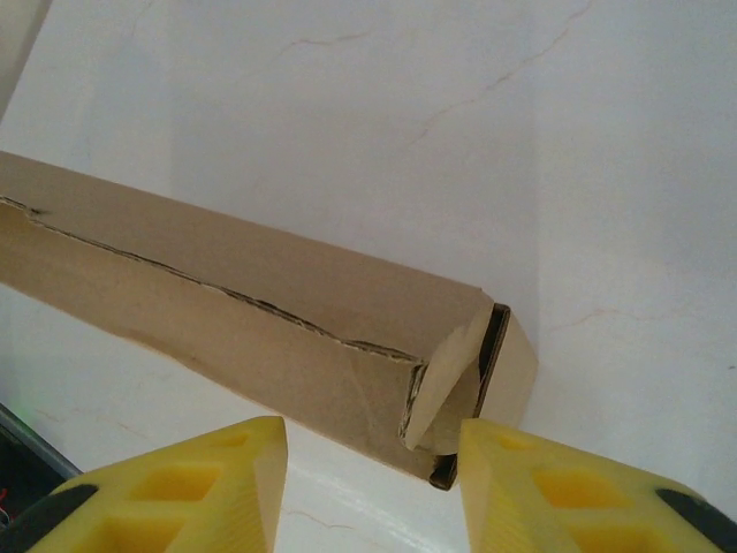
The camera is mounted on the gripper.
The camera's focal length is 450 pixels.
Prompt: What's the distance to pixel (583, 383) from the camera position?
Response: About 24.9 cm

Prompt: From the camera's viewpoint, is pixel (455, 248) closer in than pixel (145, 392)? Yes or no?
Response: Yes

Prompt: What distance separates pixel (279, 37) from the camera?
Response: About 39.5 cm

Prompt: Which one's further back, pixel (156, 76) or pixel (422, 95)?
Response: Pixel (156, 76)

